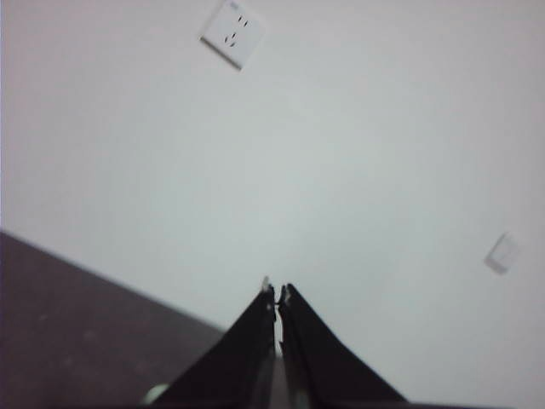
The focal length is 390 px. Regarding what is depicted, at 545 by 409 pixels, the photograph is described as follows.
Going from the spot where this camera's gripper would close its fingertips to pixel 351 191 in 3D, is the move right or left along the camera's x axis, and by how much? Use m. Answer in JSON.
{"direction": "right", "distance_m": 0.158}

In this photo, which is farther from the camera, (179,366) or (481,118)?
(481,118)

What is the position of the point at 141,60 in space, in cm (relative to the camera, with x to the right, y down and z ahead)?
(-23.6, -25.0, 67.0)

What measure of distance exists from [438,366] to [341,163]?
0.624 m

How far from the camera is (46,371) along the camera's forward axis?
0.444m

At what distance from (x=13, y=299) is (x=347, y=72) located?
27.10 inches

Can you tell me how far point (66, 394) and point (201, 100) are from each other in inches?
19.82

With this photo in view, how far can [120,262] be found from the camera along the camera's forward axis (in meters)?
0.737

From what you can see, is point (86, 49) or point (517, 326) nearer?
point (86, 49)

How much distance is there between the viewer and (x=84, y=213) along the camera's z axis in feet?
2.275

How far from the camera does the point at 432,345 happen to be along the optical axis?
1.004m

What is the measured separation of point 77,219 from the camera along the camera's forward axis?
692mm

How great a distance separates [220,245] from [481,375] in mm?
832

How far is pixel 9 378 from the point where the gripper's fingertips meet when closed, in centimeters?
42.6

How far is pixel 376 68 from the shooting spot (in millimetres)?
803

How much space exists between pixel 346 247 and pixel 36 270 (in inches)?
23.37

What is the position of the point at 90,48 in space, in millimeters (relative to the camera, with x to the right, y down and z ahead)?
(-311, -259, 642)

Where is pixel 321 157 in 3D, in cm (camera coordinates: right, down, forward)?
(9.0, -10.0, 81.1)

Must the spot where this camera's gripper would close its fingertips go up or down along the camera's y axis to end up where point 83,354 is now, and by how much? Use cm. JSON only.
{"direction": "down", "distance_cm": 16.6}

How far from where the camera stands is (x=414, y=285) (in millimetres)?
948

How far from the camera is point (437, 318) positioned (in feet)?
3.242

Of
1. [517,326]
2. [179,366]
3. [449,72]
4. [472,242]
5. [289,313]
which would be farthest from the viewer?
[517,326]

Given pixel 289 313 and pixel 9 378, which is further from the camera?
pixel 9 378

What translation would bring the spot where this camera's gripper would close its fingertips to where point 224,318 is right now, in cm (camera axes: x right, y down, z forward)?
(-11.8, 21.4, 70.8)

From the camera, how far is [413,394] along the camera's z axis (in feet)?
3.355

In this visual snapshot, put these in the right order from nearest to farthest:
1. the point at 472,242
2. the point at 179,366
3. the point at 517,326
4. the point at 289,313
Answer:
the point at 289,313
the point at 179,366
the point at 472,242
the point at 517,326

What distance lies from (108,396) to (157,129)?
1.422ft
